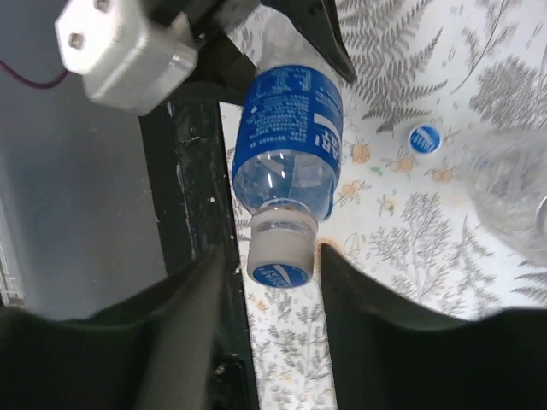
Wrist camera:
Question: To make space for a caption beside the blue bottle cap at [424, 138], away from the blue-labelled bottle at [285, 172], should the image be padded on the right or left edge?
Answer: right

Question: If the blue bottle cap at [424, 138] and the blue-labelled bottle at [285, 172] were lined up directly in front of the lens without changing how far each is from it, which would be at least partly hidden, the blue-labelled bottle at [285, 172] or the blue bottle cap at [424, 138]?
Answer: the blue bottle cap

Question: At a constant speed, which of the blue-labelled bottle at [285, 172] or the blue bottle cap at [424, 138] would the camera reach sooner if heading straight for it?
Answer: the blue-labelled bottle

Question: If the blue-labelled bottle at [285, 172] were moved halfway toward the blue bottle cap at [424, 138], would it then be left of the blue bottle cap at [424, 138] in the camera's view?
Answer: yes

